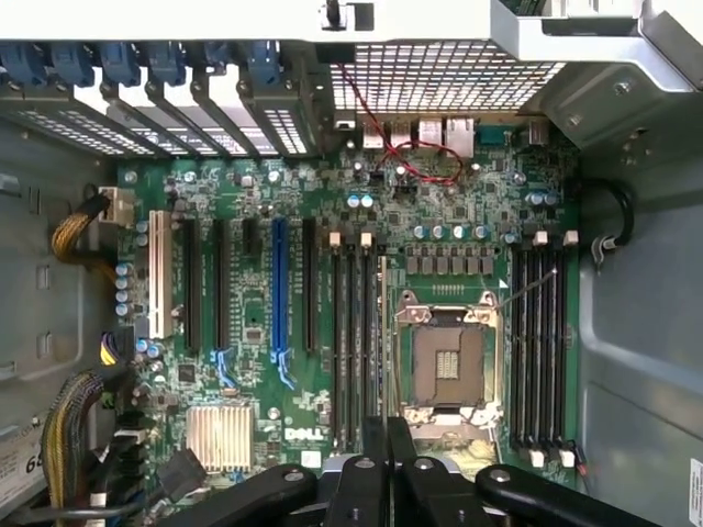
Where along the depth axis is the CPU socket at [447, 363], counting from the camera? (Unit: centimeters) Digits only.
30.0
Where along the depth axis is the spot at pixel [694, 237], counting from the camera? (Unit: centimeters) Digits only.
19.8
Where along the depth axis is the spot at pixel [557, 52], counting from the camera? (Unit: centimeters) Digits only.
16.3
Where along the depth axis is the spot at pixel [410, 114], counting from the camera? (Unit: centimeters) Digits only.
26.6
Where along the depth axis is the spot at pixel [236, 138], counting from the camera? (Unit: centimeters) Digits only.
25.5
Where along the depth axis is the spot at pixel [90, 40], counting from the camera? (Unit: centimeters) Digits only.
15.1
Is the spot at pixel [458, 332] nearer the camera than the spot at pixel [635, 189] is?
no
